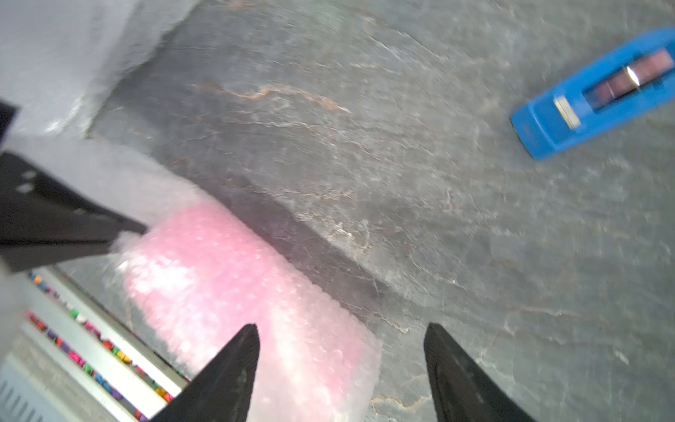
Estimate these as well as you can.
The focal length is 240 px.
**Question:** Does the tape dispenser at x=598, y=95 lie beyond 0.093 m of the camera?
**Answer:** Yep.

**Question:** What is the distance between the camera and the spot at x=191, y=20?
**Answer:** Around 0.282 m.

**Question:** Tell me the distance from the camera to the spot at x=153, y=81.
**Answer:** Somewhere near 0.275 m.

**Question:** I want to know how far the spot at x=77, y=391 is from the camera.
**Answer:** 0.240 m.

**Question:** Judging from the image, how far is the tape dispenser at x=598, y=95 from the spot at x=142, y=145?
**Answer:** Roughly 0.447 m.

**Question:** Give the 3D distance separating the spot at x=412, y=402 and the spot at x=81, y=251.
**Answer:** I'd say 0.272 m.

